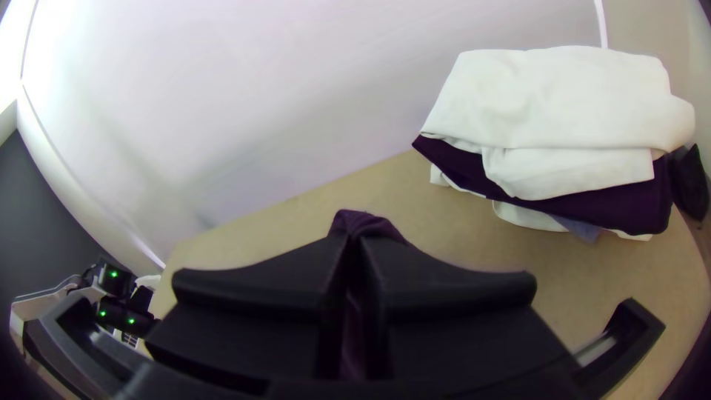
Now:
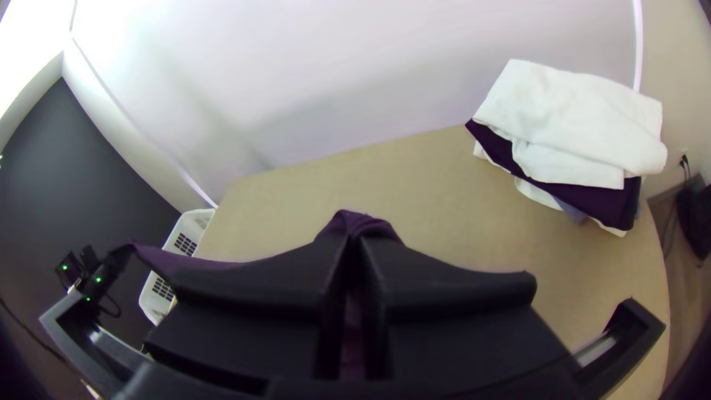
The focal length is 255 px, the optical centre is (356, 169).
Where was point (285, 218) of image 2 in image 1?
hidden
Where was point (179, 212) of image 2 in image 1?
[135, 276]
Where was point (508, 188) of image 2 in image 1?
[487, 217]
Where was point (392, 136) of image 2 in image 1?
[335, 177]
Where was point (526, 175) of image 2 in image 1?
[509, 195]
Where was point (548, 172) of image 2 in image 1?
[542, 183]
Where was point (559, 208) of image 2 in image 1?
[563, 229]
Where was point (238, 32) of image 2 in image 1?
[157, 74]
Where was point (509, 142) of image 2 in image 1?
[477, 155]
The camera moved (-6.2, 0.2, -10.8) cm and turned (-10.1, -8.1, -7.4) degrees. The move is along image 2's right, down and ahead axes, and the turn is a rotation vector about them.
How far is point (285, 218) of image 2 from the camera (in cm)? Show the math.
Same point in image 1: hidden, so can't triangulate
Depth ~ 62.5 cm
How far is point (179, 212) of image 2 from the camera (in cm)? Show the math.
Same point in image 1: (135, 276)
Lens distortion: too large to triangulate
Depth ~ 152.8 cm
